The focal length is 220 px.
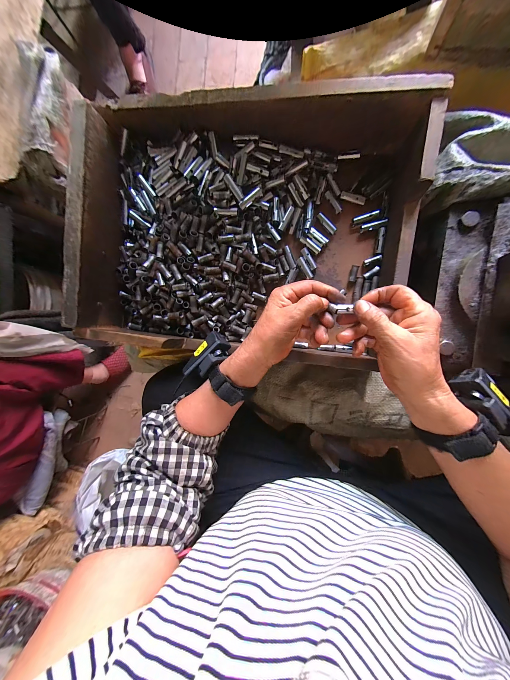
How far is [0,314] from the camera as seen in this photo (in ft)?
1.84

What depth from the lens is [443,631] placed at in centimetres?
16.0

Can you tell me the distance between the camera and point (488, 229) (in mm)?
269

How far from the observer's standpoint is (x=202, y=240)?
32.5cm

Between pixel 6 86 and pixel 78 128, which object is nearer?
pixel 78 128

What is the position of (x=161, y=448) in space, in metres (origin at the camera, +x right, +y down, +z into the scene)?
(-0.116, 0.134, 0.267)

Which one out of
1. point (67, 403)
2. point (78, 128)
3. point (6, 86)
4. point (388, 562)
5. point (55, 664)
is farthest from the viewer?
point (67, 403)

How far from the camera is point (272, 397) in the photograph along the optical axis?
37.6 centimetres

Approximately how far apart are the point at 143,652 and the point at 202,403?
187mm

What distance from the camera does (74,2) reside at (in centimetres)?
93.4

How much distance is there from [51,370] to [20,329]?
17.5cm

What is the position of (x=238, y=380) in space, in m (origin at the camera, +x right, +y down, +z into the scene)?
(-0.020, 0.051, 0.270)

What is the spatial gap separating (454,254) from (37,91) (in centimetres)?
94.2

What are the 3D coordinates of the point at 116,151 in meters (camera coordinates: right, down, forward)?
(-0.214, -0.292, 0.334)

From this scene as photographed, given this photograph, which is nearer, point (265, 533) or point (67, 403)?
point (265, 533)

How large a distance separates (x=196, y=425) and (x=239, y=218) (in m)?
0.30

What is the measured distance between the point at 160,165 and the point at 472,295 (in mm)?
468

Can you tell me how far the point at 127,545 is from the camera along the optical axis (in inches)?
8.20

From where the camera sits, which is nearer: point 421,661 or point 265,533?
point 421,661

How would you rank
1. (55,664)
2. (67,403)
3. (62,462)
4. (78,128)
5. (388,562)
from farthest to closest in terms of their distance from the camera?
(67,403)
(62,462)
(78,128)
(388,562)
(55,664)

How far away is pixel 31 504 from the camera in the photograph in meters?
0.73

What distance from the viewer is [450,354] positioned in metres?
0.29

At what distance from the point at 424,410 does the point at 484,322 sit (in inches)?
5.93
